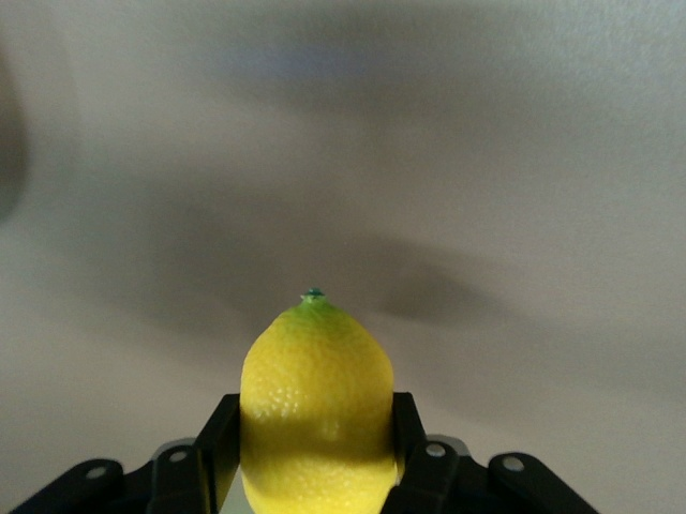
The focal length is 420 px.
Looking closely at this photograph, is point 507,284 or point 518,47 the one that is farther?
point 507,284

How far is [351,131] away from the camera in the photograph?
17.4 cm

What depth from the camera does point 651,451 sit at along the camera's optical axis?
211mm

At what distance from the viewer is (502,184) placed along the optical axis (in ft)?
0.551

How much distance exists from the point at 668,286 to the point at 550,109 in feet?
0.296

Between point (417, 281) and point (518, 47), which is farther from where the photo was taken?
point (417, 281)

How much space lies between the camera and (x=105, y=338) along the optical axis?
0.285 metres

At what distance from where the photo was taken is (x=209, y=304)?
242 mm

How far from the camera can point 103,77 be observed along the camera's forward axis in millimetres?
191

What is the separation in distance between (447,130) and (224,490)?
0.495 ft

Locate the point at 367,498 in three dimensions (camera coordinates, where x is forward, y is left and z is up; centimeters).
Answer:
(12.9, -0.7, -7.5)

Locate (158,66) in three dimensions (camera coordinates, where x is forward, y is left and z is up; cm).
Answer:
(18.2, 8.3, 8.5)

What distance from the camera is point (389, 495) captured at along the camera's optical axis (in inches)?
3.50

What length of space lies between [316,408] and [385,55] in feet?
0.422

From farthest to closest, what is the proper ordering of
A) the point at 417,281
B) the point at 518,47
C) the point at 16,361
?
the point at 16,361, the point at 417,281, the point at 518,47

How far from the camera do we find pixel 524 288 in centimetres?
18.7

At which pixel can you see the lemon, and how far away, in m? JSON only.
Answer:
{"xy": [317, 407], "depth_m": 0.125}

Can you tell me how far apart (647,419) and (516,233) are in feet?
0.396
